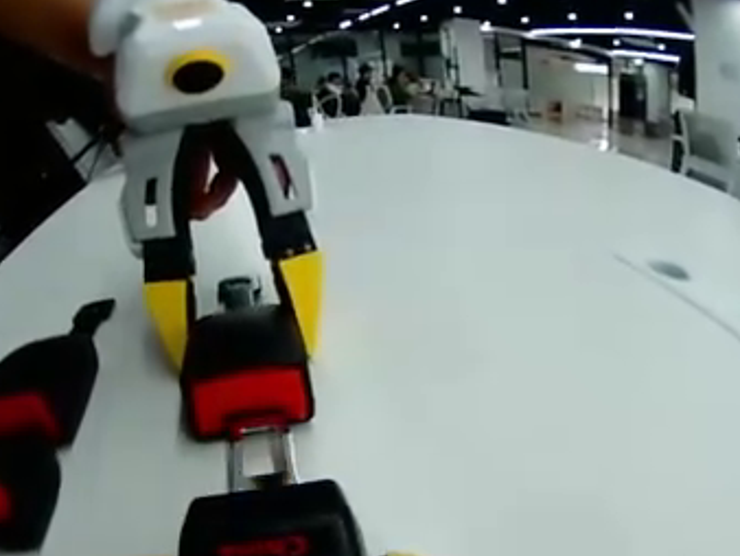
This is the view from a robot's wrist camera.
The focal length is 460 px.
From the lens, the spot at (224, 423) is about 16 cm away.
The distance from the camera to the spot at (432, 497) is 14 cm.
The distance between the camera and the spot at (290, 539) comes out to 10 cm.
